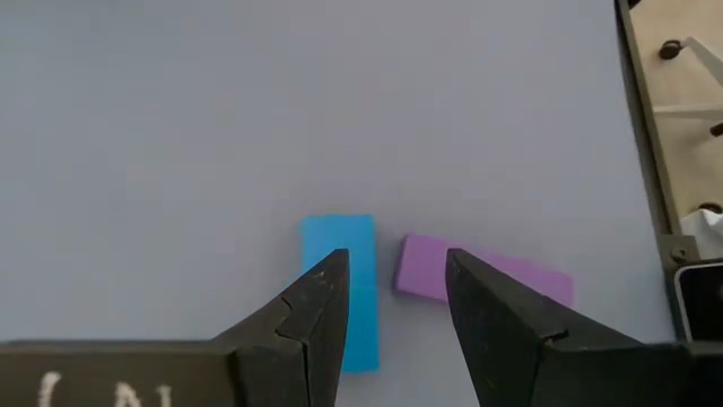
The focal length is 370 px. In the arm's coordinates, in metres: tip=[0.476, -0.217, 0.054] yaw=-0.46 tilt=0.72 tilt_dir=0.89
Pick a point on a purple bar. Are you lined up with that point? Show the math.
Purple bar: pixel (427, 267)
Going straight down, the gripper lands at: (376, 285)
Error right in the image: about 0.020 m
Error up in the image: about 0.008 m
Image right, in the arm's axes = (cos(yaw), sin(yaw)) = (cos(-0.46), sin(-0.46)) = (0.896, -0.444)
Image up, in the arm's axes = (-sin(yaw), cos(yaw)) = (0.444, 0.896)
Move = error right * image right + error up * image up = 0.020 * (0.896, -0.444) + 0.008 * (0.444, 0.896) = (0.021, -0.002) m
Goal = tip + move = (0.476, -0.217) + (0.021, -0.002) = (0.497, -0.219) m
Distance to move = sqrt(0.021^2 + (-0.002)^2) = 0.021 m
Lined up (within 0.02 m)? 0.021 >= 0.02, so no
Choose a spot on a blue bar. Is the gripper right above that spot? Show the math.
Blue bar: pixel (360, 283)
Going straight down, the gripper lands at: (376, 285)
Error right in the image: about -0.006 m
Error up in the image: about 0.001 m
Image right, in the arm's axes = (cos(yaw), sin(yaw)) = (cos(-0.46), sin(-0.46)) = (0.896, -0.444)
Image up, in the arm's axes = (-sin(yaw), cos(yaw)) = (0.444, 0.896)
Move = error right * image right + error up * image up = -0.006 * (0.896, -0.444) + 0.001 * (0.444, 0.896) = (-0.005, 0.004) m
Goal = tip + move = (0.476, -0.217) + (-0.005, 0.004) = (0.471, -0.213) m
Distance to move = sqrt((-0.005)^2 + 0.004^2) = 0.006 m
Lined up (within 0.02 m)? 0.006 < 0.02, so yes
